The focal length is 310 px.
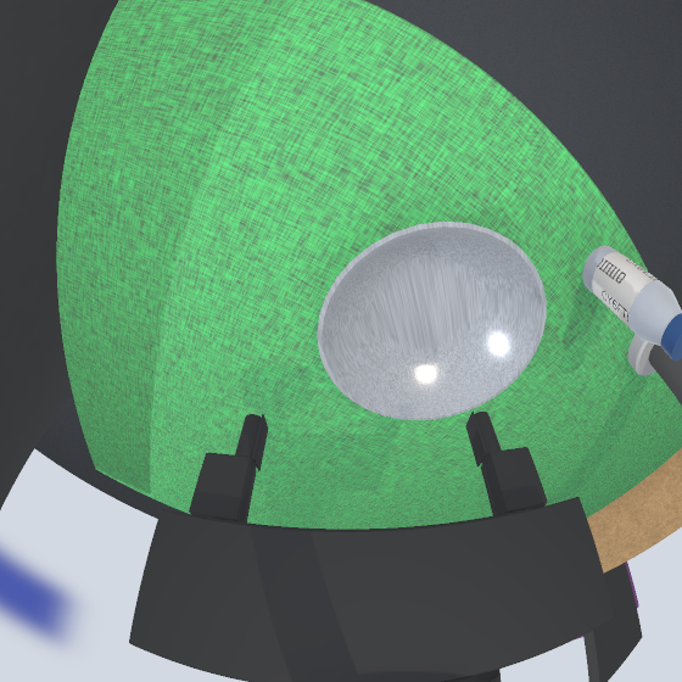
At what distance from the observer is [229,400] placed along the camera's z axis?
0.308m

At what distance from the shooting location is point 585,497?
498 mm

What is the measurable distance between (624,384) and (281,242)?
0.438 m

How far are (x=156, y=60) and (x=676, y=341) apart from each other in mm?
390

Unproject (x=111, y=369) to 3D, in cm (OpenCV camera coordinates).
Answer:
(-27.4, 3.4, 29.5)

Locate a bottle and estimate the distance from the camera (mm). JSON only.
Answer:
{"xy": [636, 298], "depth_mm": 142}

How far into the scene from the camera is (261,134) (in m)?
0.162

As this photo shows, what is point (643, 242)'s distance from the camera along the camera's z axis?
883 millimetres

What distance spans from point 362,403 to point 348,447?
5.47 inches

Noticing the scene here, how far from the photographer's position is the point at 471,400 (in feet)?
0.769

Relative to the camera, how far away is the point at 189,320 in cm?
25.0

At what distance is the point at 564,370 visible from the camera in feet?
0.879

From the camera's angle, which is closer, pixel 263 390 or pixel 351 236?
pixel 351 236

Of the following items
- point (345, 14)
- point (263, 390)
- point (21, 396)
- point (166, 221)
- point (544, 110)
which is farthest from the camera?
point (544, 110)

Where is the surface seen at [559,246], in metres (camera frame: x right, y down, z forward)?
(0.173, -0.075, 0.193)

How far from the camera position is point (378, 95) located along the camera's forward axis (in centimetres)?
14.6

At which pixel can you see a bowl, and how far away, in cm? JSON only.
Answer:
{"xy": [431, 320], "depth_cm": 23.6}

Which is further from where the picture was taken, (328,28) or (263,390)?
(263,390)
